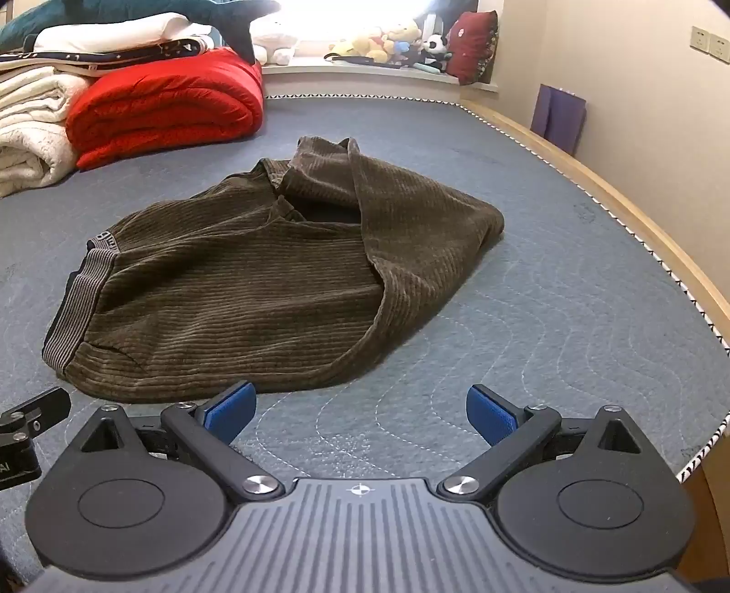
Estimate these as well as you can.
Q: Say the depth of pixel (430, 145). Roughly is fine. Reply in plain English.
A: The picture puts pixel (430, 145) at a depth of 33 inches.
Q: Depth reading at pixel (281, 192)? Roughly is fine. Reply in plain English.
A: The estimated depth of pixel (281, 192) from the camera is 18 inches.
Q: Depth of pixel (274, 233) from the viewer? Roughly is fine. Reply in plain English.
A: The estimated depth of pixel (274, 233) from the camera is 17 inches.
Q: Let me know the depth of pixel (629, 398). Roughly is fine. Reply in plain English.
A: The camera sees pixel (629, 398) at a depth of 12 inches.
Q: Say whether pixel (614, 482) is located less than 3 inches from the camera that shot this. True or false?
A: true
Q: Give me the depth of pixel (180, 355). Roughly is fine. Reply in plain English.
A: Pixel (180, 355) sits 12 inches from the camera.
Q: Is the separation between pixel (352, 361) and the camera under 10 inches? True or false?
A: false
